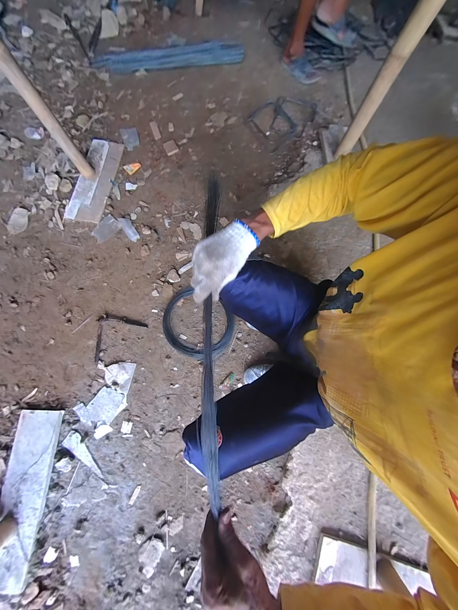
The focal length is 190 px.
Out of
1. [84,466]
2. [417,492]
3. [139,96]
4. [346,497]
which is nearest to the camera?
[417,492]

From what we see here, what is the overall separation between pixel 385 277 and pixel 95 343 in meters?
1.03

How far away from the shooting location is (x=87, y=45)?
137.8 cm

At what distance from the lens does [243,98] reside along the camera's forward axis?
1.17 metres

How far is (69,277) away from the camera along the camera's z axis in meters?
0.92

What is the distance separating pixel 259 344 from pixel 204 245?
586mm

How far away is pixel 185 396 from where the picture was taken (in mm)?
807

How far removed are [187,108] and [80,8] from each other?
4.703 ft

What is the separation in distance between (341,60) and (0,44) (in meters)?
1.75

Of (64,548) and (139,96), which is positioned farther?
(139,96)

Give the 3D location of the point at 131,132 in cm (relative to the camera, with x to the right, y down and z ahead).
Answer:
(-57.3, -101.8, 113.5)

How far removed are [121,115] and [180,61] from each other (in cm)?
58.4

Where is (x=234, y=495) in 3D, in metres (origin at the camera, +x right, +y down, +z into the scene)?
(0.022, 0.735, 0.744)

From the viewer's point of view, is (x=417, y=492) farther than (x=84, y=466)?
No

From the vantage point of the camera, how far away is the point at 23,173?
1.07 meters

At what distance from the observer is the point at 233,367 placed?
0.83 metres

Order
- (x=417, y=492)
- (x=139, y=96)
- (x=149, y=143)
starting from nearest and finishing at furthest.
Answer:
(x=417, y=492) → (x=149, y=143) → (x=139, y=96)

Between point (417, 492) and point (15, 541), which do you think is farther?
point (15, 541)

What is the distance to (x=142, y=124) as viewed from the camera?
1162 millimetres

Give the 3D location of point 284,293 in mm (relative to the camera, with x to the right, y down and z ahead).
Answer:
(144, -30, 496)

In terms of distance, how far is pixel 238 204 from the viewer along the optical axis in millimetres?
997

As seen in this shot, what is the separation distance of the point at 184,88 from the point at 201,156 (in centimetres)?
59.1

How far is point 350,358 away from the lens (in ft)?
1.16
